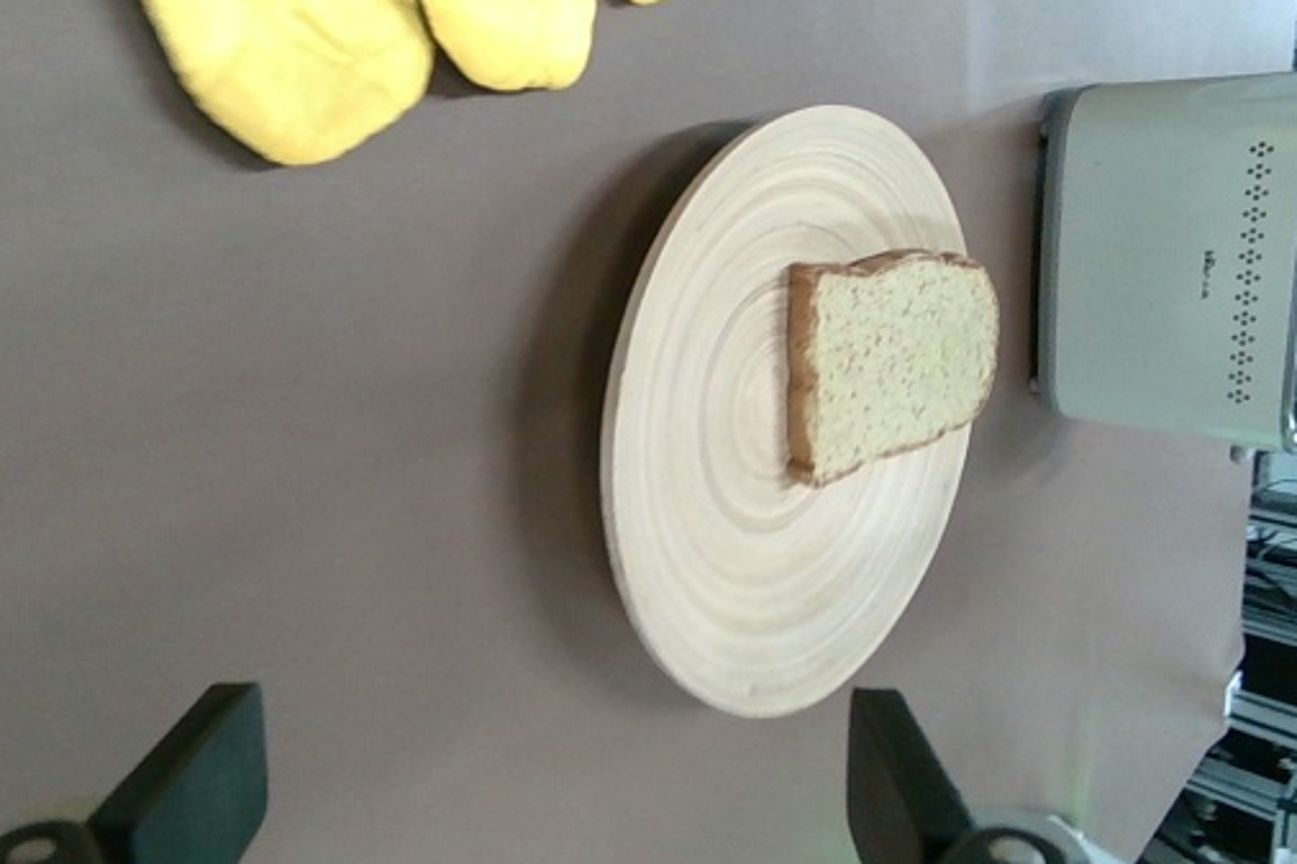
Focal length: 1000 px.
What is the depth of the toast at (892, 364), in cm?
54.2
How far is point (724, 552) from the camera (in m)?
0.49
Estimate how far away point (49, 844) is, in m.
0.11
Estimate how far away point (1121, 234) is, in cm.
67.2
